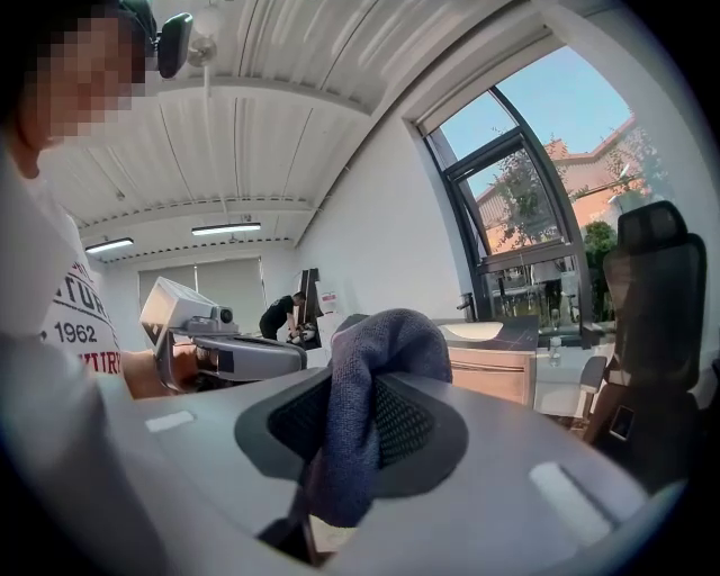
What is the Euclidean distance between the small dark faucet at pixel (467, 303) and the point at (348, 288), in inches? My estimate is 70.7 in.
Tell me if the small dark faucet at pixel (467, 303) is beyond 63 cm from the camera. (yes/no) Yes
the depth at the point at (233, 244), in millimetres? I'd say 3845 mm.
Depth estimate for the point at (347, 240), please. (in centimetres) The camera is 243.6 cm from the point at (347, 240).
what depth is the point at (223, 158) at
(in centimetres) Around 147.6 cm.
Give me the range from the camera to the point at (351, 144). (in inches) Depth: 67.2 in.
